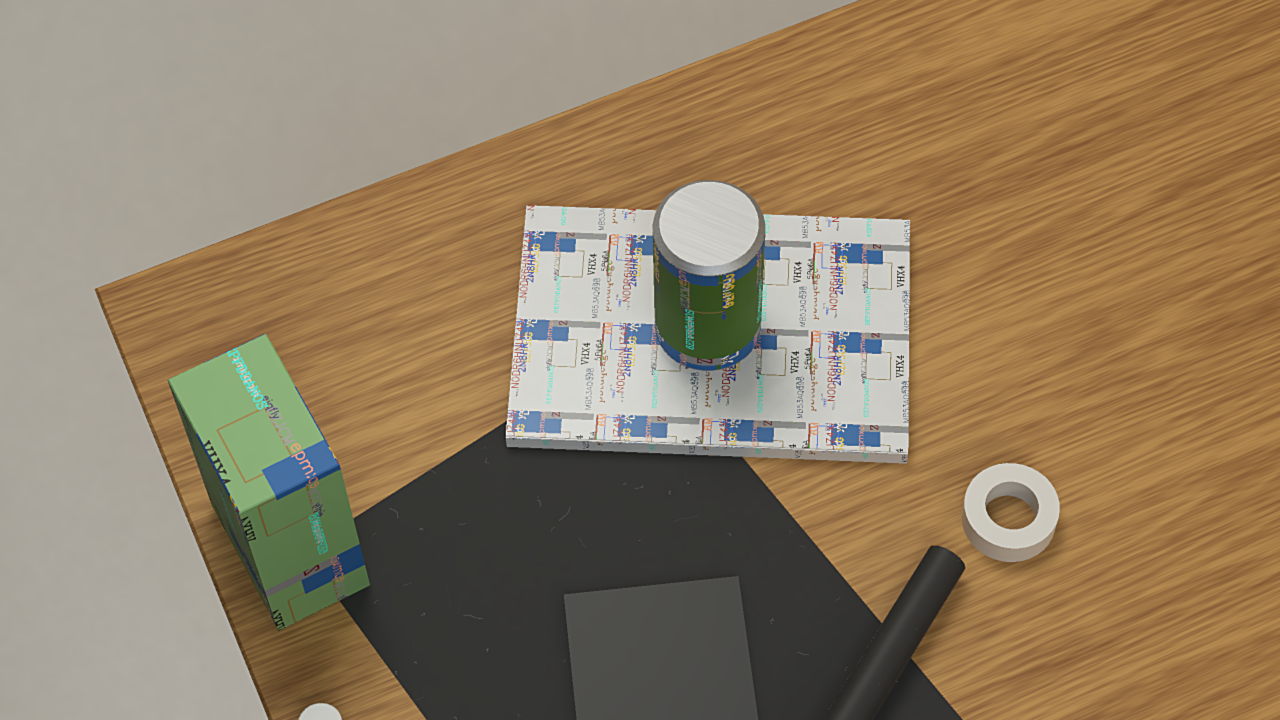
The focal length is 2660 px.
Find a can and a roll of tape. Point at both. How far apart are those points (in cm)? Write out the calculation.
Can: pixel (708, 274), depth ≈ 154.0 cm
Roll of tape: pixel (1021, 488), depth ≈ 160.2 cm
Difference in the image plane ≈ 22.8 cm
Depth difference = 160.2 - 154.0 = 6.2 cm
Total distance = √(difference in the image plane² + depth difference²) = √(22.8² + 6.2²) = 23.6 cm
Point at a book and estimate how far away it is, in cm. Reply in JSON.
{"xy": [752, 407], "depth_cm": 163.2}
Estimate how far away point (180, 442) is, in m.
1.64
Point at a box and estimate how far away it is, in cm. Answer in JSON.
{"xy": [271, 480], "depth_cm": 144.8}
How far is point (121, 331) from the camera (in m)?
1.68
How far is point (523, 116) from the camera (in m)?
2.66
